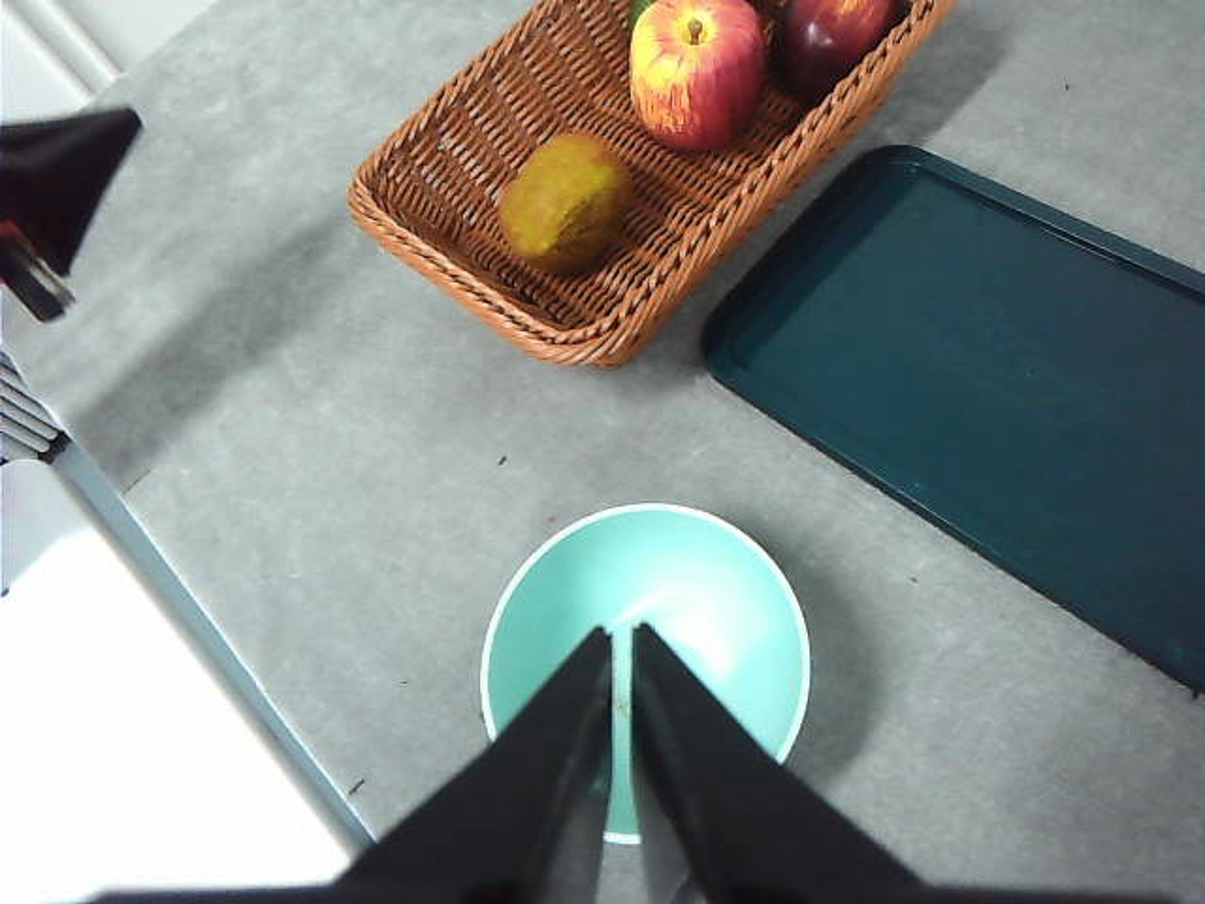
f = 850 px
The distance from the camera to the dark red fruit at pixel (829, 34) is 41 centimetres.
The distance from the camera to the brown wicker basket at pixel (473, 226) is 48 centimetres.
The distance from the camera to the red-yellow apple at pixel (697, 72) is 41 centimetres.
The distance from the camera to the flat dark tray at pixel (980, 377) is 38 centimetres.
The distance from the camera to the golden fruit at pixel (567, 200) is 41 centimetres.
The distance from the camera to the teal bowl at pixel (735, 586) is 35 centimetres.
